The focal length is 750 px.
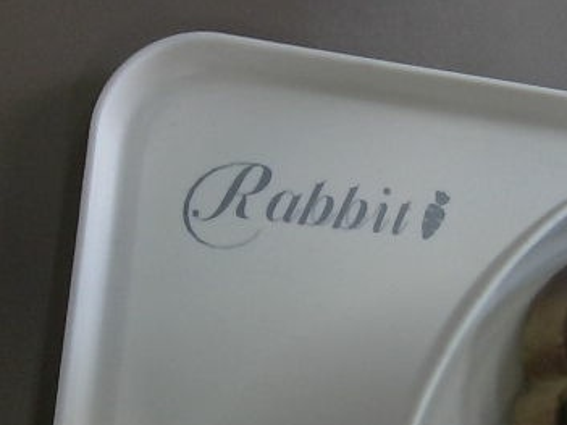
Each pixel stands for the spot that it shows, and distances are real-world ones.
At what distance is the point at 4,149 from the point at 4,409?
0.074 meters

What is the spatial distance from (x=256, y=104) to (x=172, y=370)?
0.087 meters

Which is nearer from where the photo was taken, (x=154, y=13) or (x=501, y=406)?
(x=501, y=406)

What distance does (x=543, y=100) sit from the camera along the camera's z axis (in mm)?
262

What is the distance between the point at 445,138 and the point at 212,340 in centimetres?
10.4

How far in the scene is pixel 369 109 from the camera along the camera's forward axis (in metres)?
0.250

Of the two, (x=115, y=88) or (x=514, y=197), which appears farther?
(x=514, y=197)

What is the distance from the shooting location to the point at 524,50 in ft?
0.882

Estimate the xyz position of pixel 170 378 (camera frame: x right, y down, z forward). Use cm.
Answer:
(-3.3, 4.9, 22.1)

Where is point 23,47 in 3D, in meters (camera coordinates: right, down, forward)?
(-0.078, -0.049, 0.229)

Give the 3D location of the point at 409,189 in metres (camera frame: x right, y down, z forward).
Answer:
(0.042, -0.008, 0.249)

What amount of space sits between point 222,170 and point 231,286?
36mm

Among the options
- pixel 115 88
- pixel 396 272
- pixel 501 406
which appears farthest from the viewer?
pixel 396 272

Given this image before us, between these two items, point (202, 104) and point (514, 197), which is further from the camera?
point (514, 197)

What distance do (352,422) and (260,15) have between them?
0.438 feet

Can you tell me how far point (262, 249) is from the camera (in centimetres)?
23.4

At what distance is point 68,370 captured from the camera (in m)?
0.211

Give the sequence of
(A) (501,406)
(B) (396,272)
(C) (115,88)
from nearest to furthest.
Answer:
(A) (501,406) → (C) (115,88) → (B) (396,272)

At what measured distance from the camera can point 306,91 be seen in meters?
0.246

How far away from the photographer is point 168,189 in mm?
230

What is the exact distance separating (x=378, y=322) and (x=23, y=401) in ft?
0.354

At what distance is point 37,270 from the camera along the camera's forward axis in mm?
220

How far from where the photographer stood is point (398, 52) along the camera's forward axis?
0.257m
